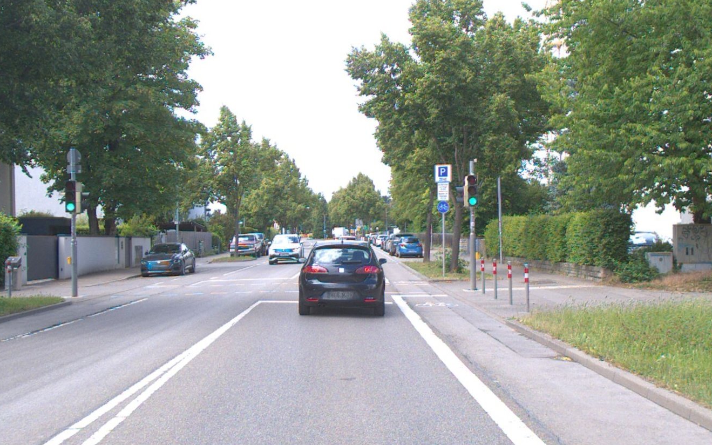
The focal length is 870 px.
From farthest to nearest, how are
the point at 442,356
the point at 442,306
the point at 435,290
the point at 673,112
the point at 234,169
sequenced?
the point at 234,169 → the point at 435,290 → the point at 673,112 → the point at 442,306 → the point at 442,356

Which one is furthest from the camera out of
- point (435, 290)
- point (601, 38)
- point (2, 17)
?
point (435, 290)

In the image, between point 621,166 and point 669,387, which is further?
point 621,166

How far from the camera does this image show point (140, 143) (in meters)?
41.9

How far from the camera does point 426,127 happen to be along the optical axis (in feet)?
111

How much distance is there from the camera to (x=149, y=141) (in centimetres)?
4127

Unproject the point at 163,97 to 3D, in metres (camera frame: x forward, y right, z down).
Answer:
(40.90, -9.03, -5.59)

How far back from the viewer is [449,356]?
11.4 metres

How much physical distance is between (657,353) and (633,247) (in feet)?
54.0

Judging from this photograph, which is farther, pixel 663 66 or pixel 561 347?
pixel 663 66

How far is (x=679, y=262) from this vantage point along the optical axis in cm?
2512

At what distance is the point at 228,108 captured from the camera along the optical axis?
62.2 meters

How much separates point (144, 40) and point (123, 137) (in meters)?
25.0

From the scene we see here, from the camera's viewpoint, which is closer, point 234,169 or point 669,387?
point 669,387

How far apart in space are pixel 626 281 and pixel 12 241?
20.3 m

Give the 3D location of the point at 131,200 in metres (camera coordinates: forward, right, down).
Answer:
(42.57, -11.00, -1.02)

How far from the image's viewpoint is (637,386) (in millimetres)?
8980

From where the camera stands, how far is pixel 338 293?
16.3m

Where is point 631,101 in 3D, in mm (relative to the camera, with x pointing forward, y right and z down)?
(24207, 7600, -3175)

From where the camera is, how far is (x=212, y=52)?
4483 centimetres

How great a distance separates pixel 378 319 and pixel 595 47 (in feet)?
38.2

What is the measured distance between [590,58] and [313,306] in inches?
518

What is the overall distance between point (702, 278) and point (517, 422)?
17272mm
